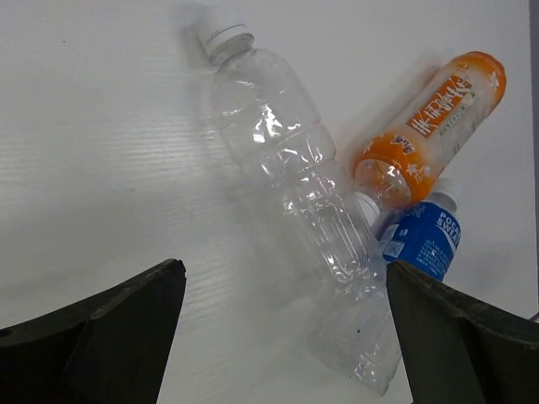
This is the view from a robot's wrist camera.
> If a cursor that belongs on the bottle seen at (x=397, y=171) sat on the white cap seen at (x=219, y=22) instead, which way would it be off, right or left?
Left
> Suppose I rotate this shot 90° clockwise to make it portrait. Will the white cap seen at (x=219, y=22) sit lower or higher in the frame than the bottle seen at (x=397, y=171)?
Higher
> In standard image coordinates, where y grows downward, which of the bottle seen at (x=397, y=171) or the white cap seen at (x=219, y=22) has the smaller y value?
The white cap
